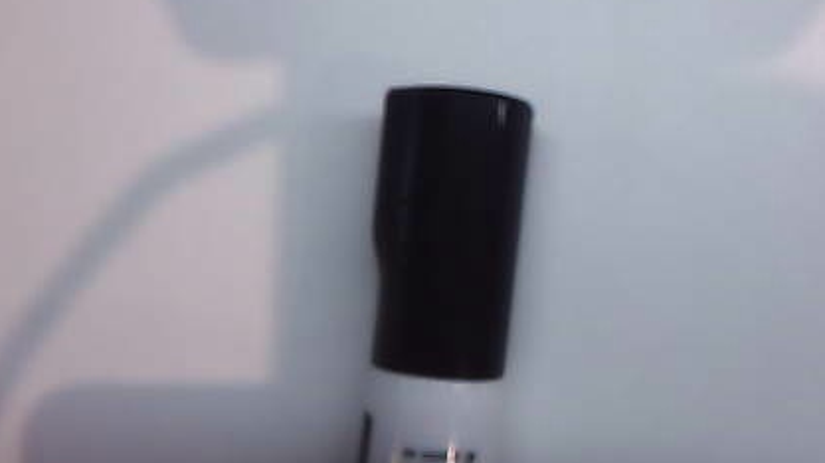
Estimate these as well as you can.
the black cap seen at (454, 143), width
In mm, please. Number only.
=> 15
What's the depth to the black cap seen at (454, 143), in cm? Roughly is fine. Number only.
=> 10
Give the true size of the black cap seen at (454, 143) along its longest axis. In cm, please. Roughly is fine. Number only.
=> 3
